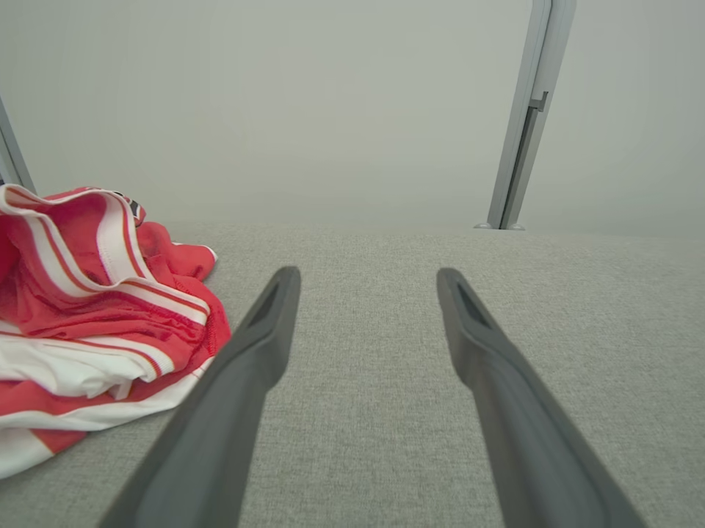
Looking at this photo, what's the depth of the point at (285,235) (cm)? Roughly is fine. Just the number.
42
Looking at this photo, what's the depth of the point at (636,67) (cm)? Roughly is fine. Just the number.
56
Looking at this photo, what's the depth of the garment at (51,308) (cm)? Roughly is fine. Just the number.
23
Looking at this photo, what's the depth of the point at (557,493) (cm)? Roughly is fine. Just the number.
5
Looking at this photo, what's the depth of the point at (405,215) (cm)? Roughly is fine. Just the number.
76
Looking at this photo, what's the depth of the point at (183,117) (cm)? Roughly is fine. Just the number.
69
